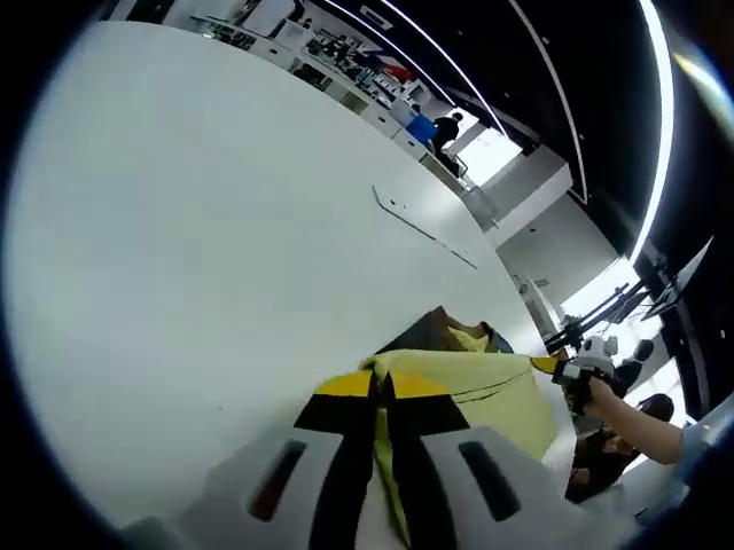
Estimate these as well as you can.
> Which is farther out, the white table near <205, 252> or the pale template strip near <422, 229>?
Farther: the pale template strip
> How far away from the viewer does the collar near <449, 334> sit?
Maybe 230 mm.
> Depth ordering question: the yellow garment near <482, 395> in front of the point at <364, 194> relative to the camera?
Yes
